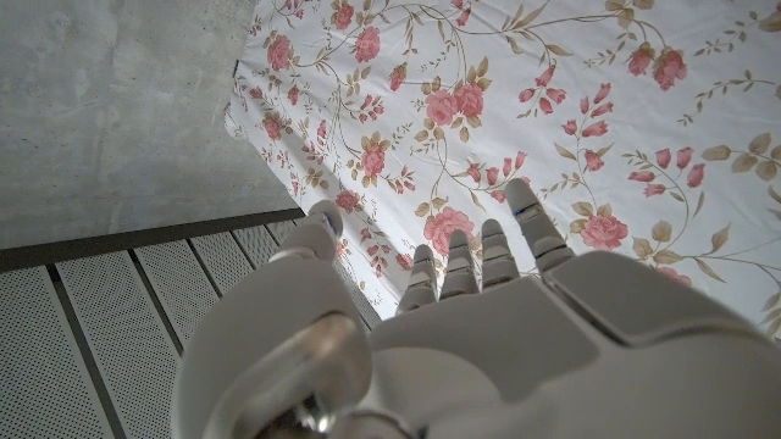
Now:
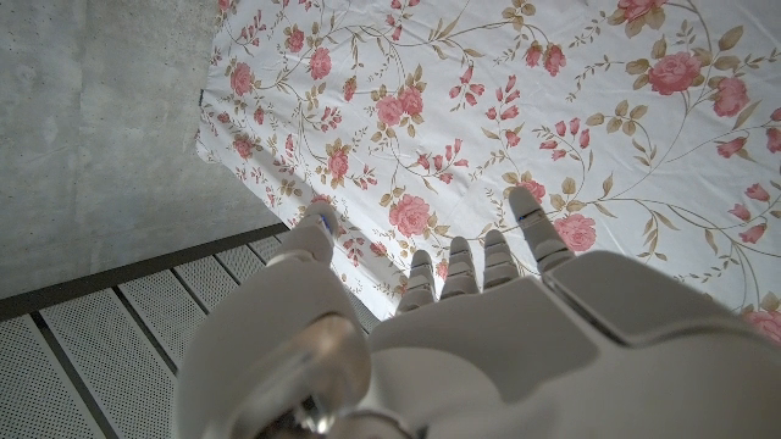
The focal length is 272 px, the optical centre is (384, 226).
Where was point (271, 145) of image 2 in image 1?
[302, 129]
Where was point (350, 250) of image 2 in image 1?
[374, 258]
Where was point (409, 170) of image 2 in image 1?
[455, 179]
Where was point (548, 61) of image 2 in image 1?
[660, 70]
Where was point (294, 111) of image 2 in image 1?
[332, 95]
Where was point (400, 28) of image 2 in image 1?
[469, 12]
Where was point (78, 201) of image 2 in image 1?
[103, 160]
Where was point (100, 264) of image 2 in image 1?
[119, 225]
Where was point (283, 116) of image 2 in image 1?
[319, 99]
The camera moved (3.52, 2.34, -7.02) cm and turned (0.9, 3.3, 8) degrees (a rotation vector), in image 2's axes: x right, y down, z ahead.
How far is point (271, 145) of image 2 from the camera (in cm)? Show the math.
Match in image 1: (302, 129)
Lens distortion: small, but non-square pixels can throw off triangulation
Depth ≈ 72.4 cm
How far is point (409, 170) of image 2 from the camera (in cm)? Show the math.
Match in image 1: (455, 179)
Lens distortion: small
With the camera's turn undone = (455, 179) rotated by (-0.9, -3.3, -8) degrees = (432, 176)
Disparity in x = 432 - 409 = 23 px
Pixels from centre = 432 - 384 = 48 px
Depth = (focal length · move right - pixels from centre · move ahead) / disparity = (272 · 3.52 - 48 · (-7.02)) / 23 = (957.44 - (-336.96)) / 23 = 1294.4 / 23 = 56.3 cm
